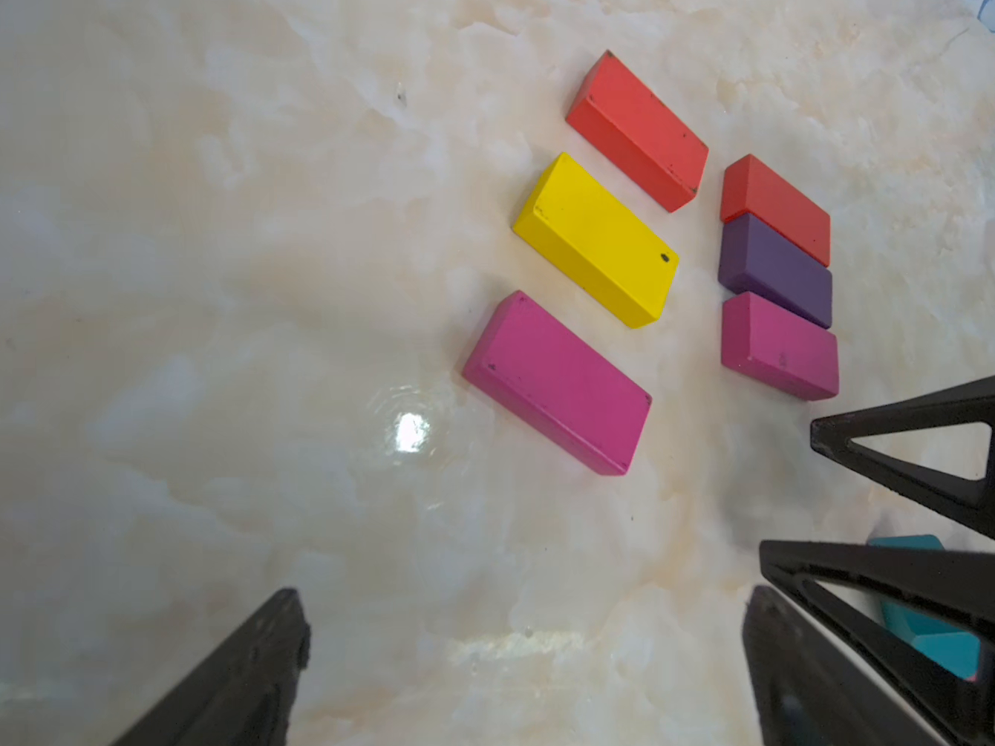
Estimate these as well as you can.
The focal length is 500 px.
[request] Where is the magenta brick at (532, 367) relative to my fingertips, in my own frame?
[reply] right 0.1 cm / up 1.1 cm / forward 6.9 cm
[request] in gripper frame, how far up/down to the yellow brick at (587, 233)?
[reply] up 3.9 cm
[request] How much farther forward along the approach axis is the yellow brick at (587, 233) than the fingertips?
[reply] 10.8 cm
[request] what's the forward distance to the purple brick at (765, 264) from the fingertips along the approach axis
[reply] 14.5 cm
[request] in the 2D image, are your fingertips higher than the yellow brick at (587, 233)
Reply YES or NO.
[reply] NO
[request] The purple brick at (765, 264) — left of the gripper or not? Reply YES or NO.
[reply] NO
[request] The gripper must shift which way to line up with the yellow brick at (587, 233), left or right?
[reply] right
